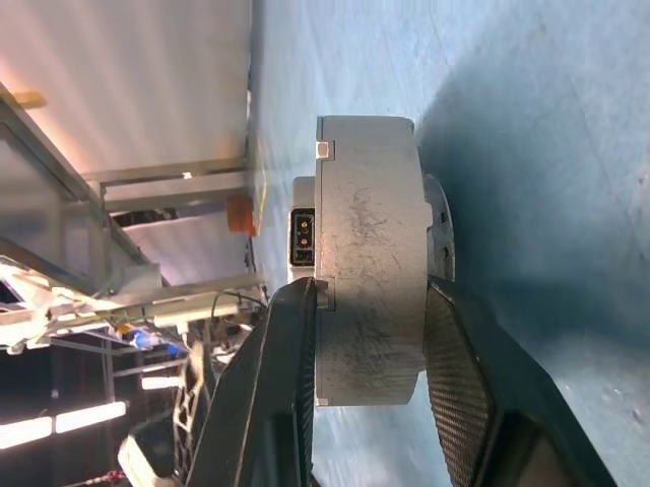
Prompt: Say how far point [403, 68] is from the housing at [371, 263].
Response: Around 10.4 centimeters, point to point.

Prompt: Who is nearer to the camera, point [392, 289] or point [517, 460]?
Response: Going with point [517, 460].

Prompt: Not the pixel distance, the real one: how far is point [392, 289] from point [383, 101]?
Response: Looks like 12.1 centimeters.

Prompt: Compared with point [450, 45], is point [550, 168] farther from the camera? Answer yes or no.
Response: no

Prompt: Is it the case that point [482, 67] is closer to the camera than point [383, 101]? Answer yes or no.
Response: yes

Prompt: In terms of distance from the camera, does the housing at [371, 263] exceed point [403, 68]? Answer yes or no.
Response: no

